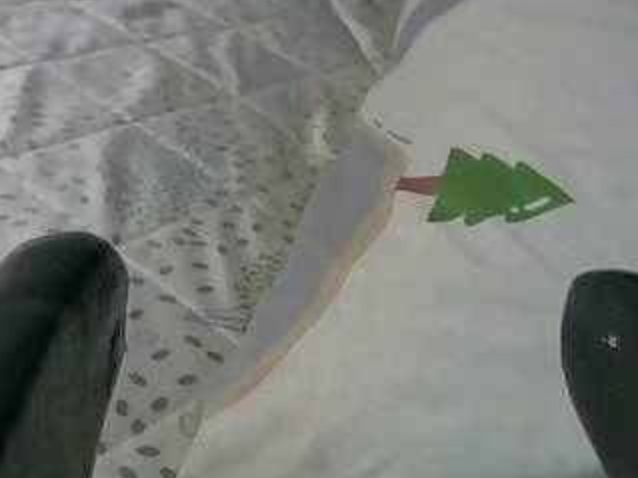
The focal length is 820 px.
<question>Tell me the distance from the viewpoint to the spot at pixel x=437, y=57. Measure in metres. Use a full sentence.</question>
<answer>The spot at pixel x=437, y=57 sits 0.384 m from the camera.</answer>
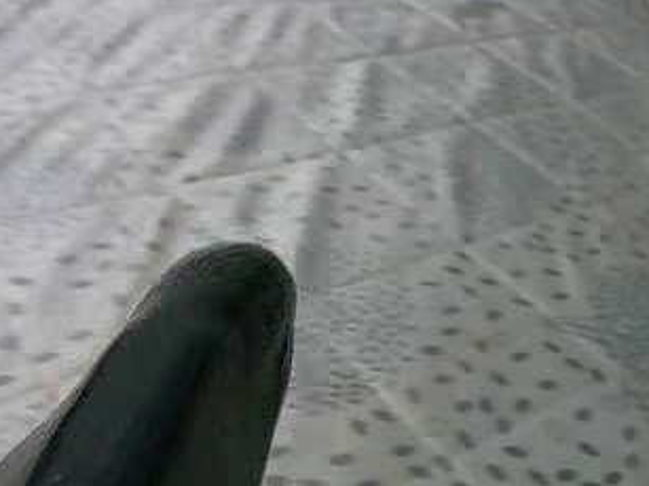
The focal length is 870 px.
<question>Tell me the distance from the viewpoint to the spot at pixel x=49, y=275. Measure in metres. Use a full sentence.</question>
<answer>The spot at pixel x=49, y=275 sits 0.378 m from the camera.</answer>
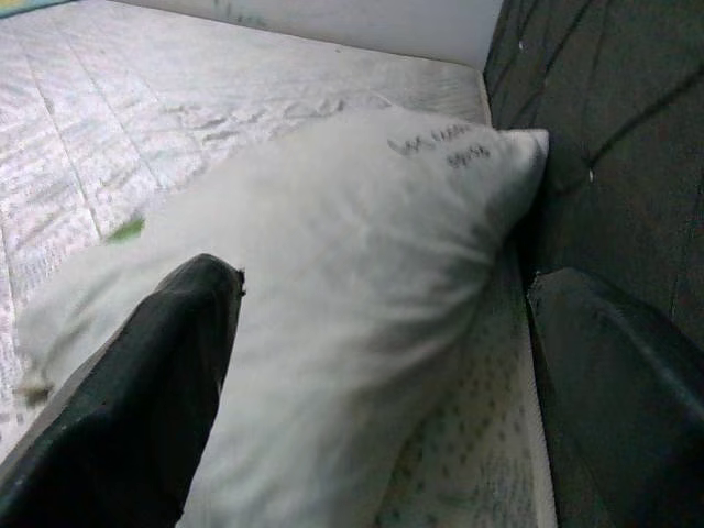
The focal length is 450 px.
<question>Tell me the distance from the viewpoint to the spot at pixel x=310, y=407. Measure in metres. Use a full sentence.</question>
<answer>The spot at pixel x=310, y=407 sits 0.258 m from the camera.</answer>
